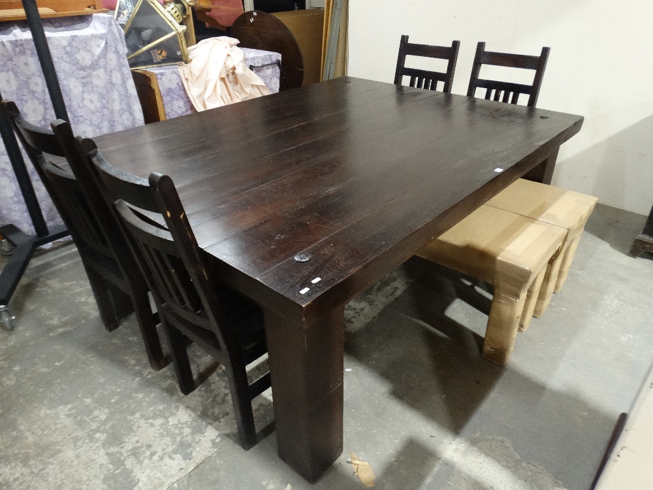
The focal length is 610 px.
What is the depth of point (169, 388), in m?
2.449
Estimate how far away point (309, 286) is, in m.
1.646
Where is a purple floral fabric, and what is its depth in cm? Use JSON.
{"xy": [181, 97], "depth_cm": 389.0}
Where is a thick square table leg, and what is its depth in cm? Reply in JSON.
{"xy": [307, 389], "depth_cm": 185.7}
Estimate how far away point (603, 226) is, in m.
3.593
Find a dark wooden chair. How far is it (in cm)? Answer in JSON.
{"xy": [185, 285], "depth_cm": 192.1}
